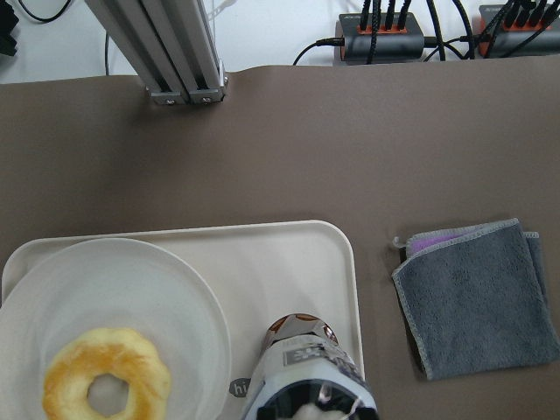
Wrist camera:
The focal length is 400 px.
Give the 3D distance separating the spot at pixel (x=164, y=40) and the spot at pixel (x=324, y=402). Use a full sentence.
Answer: The distance separating the spot at pixel (x=164, y=40) and the spot at pixel (x=324, y=402) is roughly 25.1 centimeters.
From this vantage point, how far off is the spot at pixel (x=324, y=402)? Use a full sentence.
Answer: In camera coordinates, the spot at pixel (x=324, y=402) has a depth of 18.1 centimeters.
Determine whether the spot at pixel (x=261, y=347) is positioned farther from the camera than the spot at pixel (x=164, y=40). Answer yes or no.
Answer: Yes
Depth estimate for the spot at pixel (x=37, y=194), please. Use a full sentence.
Answer: The spot at pixel (x=37, y=194) appears at a camera distance of 37.2 centimeters.
Tell me the distance from the camera to the spot at pixel (x=119, y=154). Answer in a sentence.
Answer: The camera's distance to the spot at pixel (x=119, y=154) comes out to 37.7 centimeters.
Range to the spot at pixel (x=47, y=213)? Use a full sentence.
Answer: From where the picture was taken, the spot at pixel (x=47, y=213) is about 37.0 centimeters away.
How far into the scene is the spot at pixel (x=297, y=220), counting from the camera? Use a full sentence.
Answer: The camera is separated from the spot at pixel (x=297, y=220) by 36.5 centimeters.
